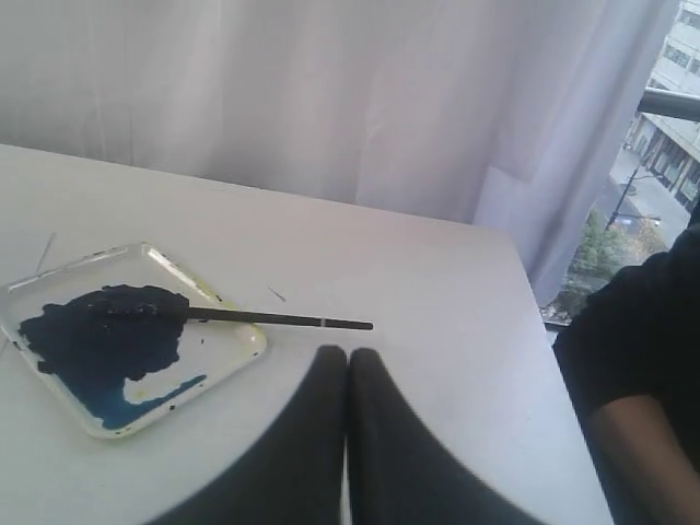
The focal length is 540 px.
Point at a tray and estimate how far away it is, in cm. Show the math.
Position in the image: (230, 343)
Edges: (39, 377), (198, 281)
Apparent size = √((198 − 39)² + (377 − 281)²) = 186 px
True size ≈ 20.3 cm
Depth = focal length × true size ÷ apparent size = 540 × 20.3 ÷ 186 = 58.9 cm
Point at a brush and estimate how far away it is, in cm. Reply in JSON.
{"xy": [264, 317], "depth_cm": 63.5}
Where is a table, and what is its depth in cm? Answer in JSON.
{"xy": [439, 328], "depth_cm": 67.9}
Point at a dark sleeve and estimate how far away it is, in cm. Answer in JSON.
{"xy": [640, 371], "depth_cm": 63.1}
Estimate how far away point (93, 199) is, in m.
0.81
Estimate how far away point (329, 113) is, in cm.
87.1
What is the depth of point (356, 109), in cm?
86.4
